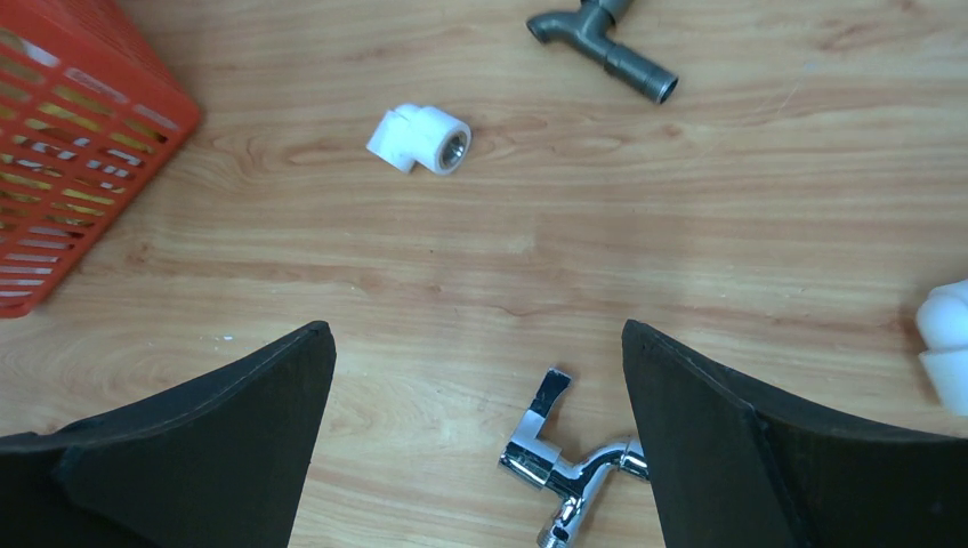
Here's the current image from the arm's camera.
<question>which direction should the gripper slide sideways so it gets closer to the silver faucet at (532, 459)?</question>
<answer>right</answer>
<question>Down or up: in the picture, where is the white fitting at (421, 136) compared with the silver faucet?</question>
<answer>up</answer>
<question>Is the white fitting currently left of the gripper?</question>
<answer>yes</answer>
